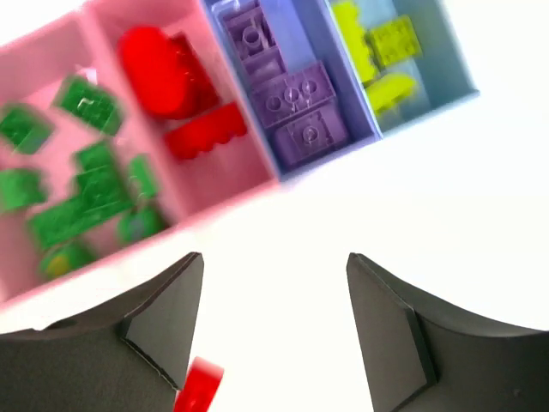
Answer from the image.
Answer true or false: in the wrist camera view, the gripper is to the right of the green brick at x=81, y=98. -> true
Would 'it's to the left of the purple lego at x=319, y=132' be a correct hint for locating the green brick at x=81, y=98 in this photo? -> yes
